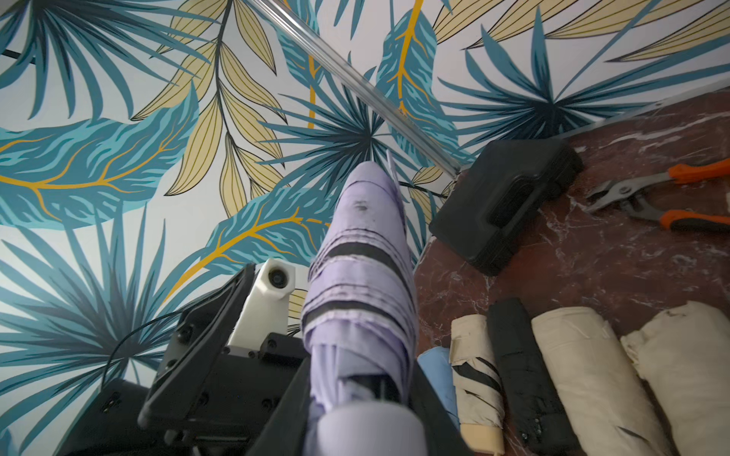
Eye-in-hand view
Between the point at column 239, row 436 and the umbrella at column 361, row 276, the distance is 152 mm.
A straight line from the point at column 62, row 298 to the point at column 584, row 144 would be 972 mm long.
Relative to the camera, the umbrella at column 361, row 276 sits at a depth of 76 mm.
